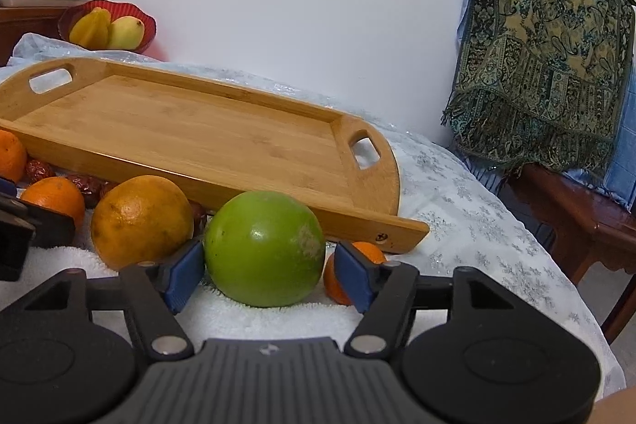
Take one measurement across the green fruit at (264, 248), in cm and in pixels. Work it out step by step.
Actual size ≈ 5.1 cm
Edge pixels: (264, 191), (264, 307)
Size in pixels = 307 - 191 = 116 px
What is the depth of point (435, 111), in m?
0.751
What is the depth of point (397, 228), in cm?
19.9
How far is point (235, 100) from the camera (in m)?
0.413
